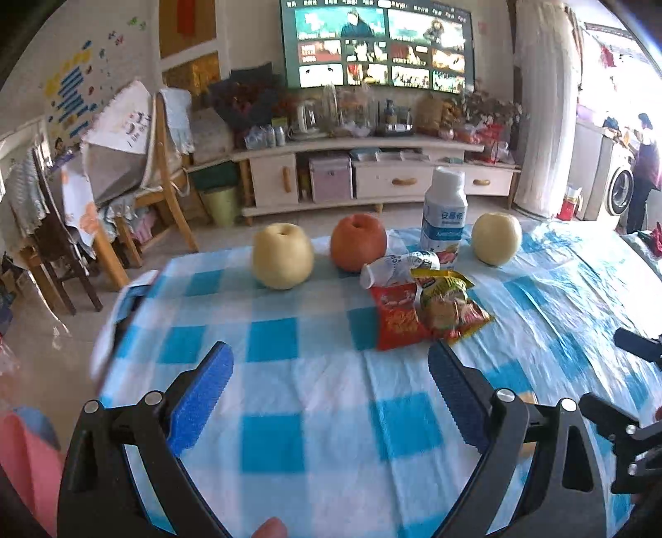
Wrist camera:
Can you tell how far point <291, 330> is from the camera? 26.7 centimeters
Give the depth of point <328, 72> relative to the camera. 111.2 centimeters
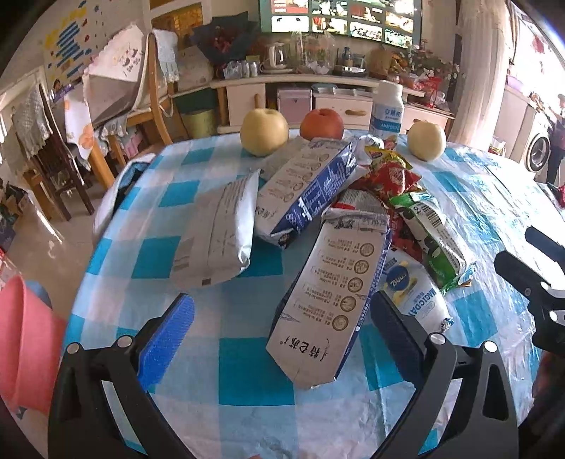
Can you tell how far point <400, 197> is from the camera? 19.6 centimeters
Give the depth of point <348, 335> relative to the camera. 12.2 centimeters
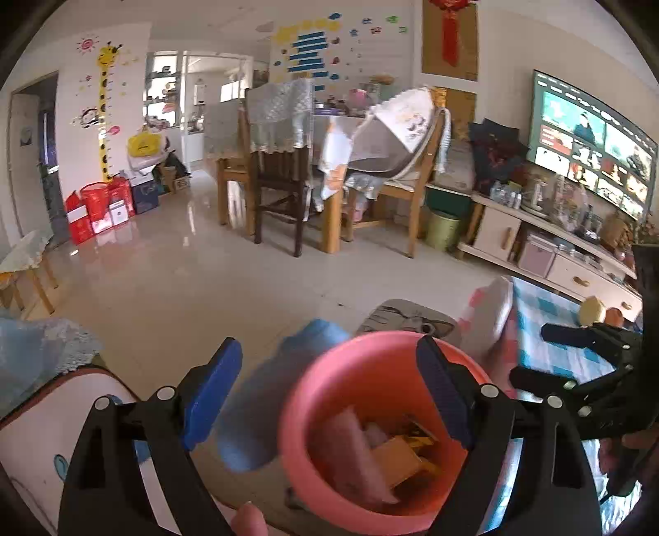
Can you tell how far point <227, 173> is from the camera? 155.5 centimeters
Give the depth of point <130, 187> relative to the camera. 186.6 centimeters
